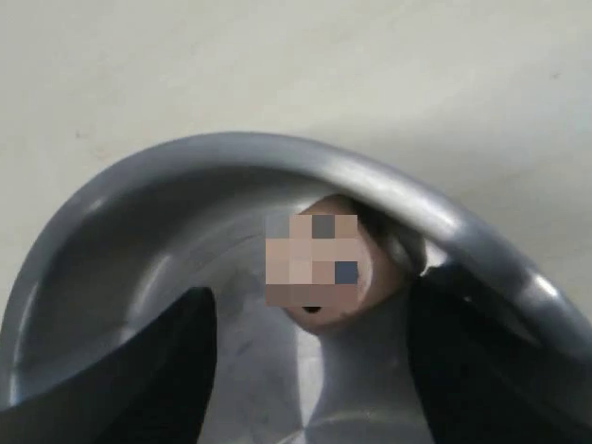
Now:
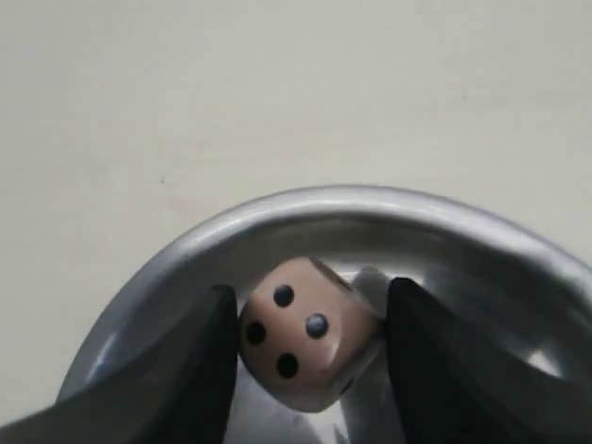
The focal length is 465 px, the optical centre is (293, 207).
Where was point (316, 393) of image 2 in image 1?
on the gripper
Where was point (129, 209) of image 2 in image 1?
[64, 170]
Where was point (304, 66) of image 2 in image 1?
out of view
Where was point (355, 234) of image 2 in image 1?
moved
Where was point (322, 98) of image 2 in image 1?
out of view
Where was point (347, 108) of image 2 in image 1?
out of view
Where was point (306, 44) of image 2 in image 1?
out of view
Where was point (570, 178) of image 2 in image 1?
out of view
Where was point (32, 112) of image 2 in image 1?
out of view
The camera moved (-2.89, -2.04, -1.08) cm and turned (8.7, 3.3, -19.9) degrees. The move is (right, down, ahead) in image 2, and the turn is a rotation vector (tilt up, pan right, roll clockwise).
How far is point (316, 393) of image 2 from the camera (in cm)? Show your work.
Same point in image 1: it moves with the camera, so can't triangulate
Depth by eye: about 10.5 cm
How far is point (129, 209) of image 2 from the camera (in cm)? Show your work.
Same point in image 1: (64, 170)
Lens distortion: small
Without the rotation = (64, 170) rotated by (-8.7, -3.3, 19.9) degrees = (48, 158)
Parallax in x = 48 - 129 = -81 px
Pixels from centre = 48 - 293 = -245 px
Depth = (focal length * move right - pixels from centre * move ahead) / parallax = (465 * (-2.89) - (-245) * (-1.08)) / (-81) = (-1343.85 - 264.6) / (-81) = -1608.45 / (-81) = 19.9 cm
